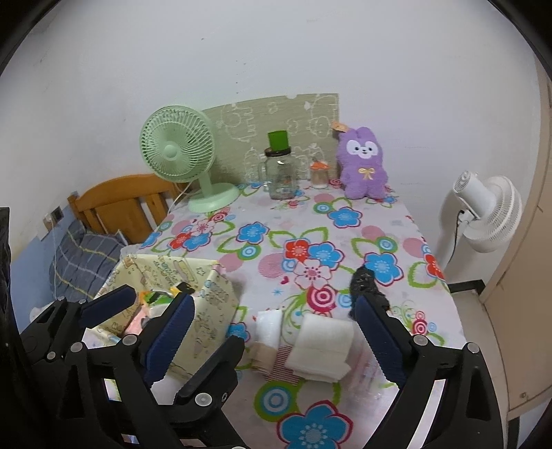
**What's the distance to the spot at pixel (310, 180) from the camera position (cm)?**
62.0 centimeters

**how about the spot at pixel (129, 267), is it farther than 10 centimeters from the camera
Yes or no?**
Yes

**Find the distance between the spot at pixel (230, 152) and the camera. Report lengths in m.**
0.656 meters

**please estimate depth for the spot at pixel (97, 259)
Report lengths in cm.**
73.4 centimeters

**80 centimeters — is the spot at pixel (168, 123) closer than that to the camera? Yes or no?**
Yes

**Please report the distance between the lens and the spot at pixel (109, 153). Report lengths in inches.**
26.8 inches

